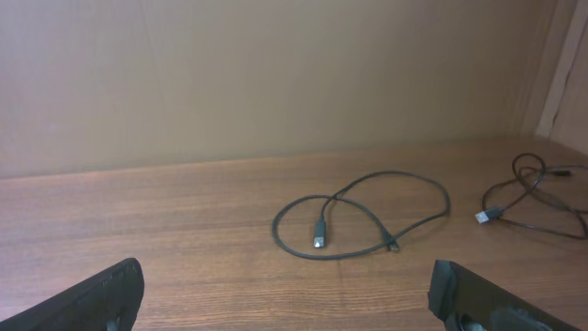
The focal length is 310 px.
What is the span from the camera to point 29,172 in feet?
2.106

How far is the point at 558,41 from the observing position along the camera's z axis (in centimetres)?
56.9

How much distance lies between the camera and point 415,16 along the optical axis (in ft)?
1.771

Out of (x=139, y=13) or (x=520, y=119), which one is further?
(x=520, y=119)

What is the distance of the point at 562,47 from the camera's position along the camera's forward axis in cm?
57.3

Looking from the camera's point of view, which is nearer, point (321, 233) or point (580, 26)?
point (321, 233)

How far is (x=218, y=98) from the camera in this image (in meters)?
0.590

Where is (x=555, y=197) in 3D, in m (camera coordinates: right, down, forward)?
(0.374, 0.045, 0.434)

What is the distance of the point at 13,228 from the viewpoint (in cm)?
46.0

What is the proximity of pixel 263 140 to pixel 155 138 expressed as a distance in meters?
0.222

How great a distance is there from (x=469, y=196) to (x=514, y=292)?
0.178 metres

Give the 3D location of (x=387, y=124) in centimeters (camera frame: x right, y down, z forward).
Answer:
(19.4, -8.6, 63.0)

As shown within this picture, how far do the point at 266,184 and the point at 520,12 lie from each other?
1.807 feet

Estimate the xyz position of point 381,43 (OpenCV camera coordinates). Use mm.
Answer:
(161, -225, 558)

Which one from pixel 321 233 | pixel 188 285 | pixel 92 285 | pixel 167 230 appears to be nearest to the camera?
pixel 92 285

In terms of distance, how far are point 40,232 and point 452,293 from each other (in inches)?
21.96

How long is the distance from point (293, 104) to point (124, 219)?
358 mm

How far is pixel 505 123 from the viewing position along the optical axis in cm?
63.9

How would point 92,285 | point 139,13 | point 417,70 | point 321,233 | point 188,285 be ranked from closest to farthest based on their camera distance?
point 92,285 → point 188,285 → point 321,233 → point 139,13 → point 417,70

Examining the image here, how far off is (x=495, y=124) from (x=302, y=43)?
440mm

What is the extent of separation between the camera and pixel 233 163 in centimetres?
61.4

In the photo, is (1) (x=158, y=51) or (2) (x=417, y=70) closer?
(1) (x=158, y=51)

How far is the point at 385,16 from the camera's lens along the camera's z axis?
1.763ft
